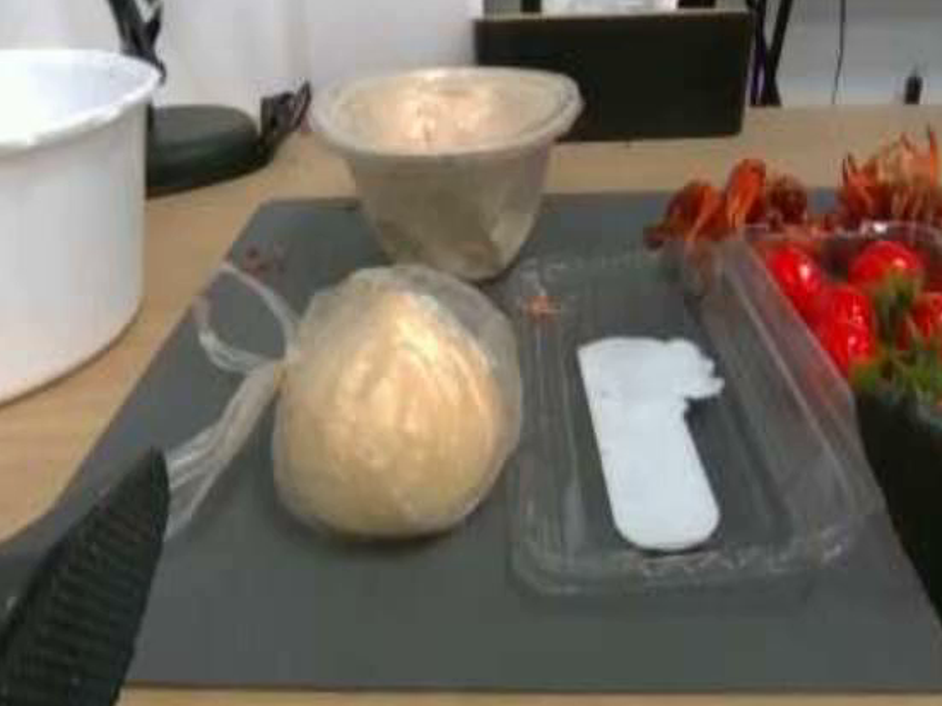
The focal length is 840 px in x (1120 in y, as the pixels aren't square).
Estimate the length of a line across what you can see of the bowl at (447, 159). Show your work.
Actual span ≈ 12.2 cm
Edge pixels: (313, 123), (544, 185)
Span in the image = √((544 - 313)² + (185 - 123)²) = 239 px
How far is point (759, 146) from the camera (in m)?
0.679
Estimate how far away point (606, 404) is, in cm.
33.9
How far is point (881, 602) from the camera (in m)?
0.244
